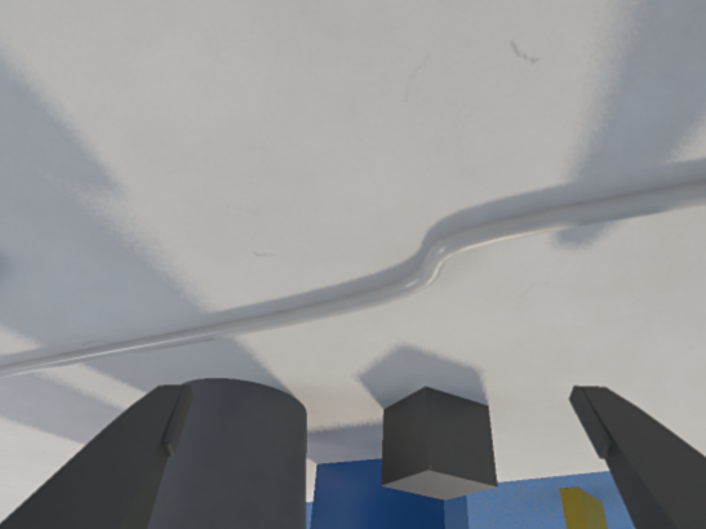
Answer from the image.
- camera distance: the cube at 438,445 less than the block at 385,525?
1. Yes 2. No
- 1
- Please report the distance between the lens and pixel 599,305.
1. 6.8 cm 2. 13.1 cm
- 2
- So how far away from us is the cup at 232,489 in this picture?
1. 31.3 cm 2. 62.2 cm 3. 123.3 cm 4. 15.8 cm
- 4
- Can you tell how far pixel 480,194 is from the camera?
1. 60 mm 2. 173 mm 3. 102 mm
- 3
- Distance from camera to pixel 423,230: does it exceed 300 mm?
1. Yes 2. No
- 2
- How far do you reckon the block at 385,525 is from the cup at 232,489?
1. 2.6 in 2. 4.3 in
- 2
